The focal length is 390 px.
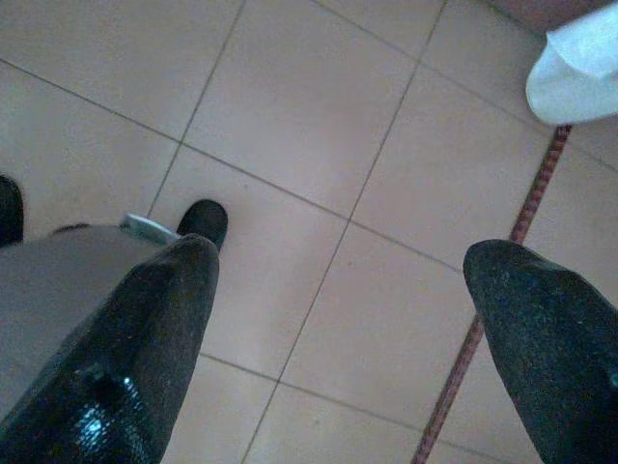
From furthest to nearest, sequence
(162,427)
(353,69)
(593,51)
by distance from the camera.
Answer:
(353,69) → (593,51) → (162,427)

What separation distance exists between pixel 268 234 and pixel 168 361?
22.55 inches

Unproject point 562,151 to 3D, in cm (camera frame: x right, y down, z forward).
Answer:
(46.2, -13.9, 71.1)

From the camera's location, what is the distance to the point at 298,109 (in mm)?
629

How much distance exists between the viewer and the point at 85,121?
575 mm

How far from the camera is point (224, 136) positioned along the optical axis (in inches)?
24.01

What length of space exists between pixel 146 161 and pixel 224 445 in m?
0.480

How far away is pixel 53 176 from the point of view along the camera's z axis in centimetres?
57.2

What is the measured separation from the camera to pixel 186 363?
7.8 cm

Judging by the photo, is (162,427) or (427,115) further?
(427,115)

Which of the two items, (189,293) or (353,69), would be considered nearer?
(189,293)

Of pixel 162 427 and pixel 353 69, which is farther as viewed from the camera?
pixel 353 69

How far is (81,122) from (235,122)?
0.731 ft

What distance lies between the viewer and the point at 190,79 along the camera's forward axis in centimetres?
59.5

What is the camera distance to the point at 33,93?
0.563m

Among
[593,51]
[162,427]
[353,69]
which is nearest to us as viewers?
[162,427]

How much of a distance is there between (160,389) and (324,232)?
0.595 m

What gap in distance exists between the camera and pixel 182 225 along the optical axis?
60.9cm

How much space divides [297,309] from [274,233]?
0.442ft

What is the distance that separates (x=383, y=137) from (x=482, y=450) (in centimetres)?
61.9

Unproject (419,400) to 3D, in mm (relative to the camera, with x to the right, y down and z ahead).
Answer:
(201, 315, 711)

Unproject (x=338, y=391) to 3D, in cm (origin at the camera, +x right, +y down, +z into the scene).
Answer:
(5.1, 28.4, 68.1)

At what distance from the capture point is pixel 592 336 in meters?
0.059
